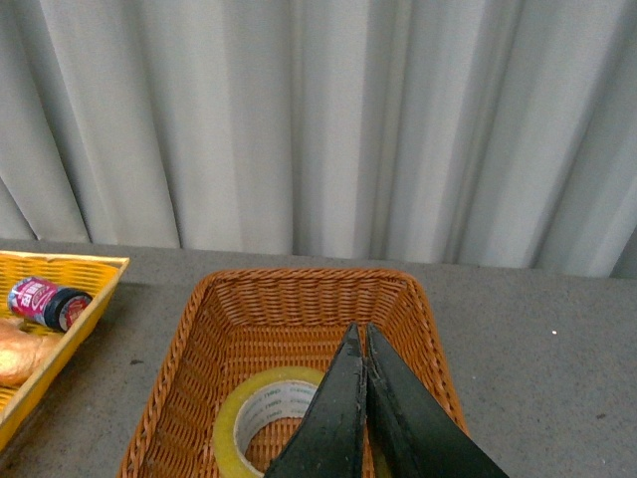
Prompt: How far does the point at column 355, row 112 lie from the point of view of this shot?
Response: 48.7 cm

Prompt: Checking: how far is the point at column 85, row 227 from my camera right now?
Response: 62.2 cm

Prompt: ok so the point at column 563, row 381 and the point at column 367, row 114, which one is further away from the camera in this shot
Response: The point at column 367, row 114

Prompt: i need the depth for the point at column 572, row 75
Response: 45.0 cm

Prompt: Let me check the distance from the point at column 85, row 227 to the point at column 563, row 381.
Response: 68.3 cm

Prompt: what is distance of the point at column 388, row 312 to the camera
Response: 45.4 cm

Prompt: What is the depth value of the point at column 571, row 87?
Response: 45.6 cm

